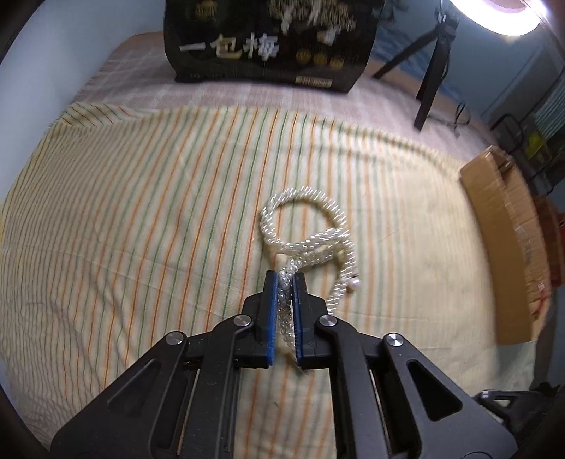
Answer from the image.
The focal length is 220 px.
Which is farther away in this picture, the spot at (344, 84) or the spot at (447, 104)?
the spot at (447, 104)
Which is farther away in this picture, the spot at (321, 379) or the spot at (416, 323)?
the spot at (416, 323)
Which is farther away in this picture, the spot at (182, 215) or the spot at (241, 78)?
the spot at (241, 78)
